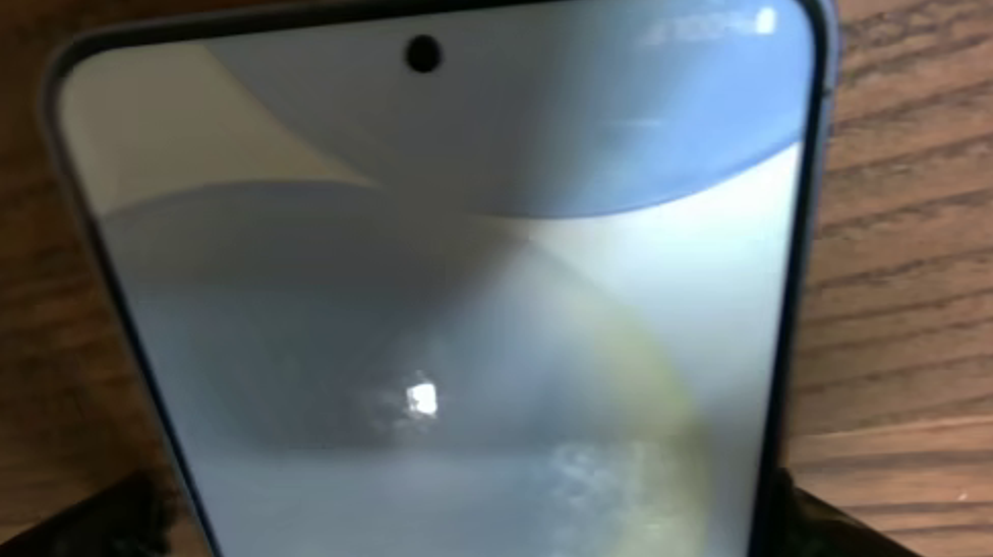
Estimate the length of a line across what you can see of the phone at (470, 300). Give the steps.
True size ≈ 7.8 cm
Edges: (114, 300), (796, 300)
Size in pixels = 796 - 114 = 682 px
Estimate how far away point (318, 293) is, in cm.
7.4
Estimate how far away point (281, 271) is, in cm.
7.3
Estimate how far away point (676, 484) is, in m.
0.08
